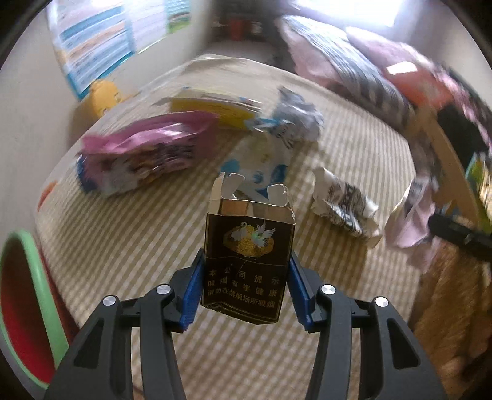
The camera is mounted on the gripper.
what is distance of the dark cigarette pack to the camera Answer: 0.101 meters
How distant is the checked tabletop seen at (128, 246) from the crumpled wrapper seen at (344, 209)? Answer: 0.225 meters
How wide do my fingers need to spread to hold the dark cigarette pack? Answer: 0.048 meters
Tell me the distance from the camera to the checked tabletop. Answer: 0.164 meters
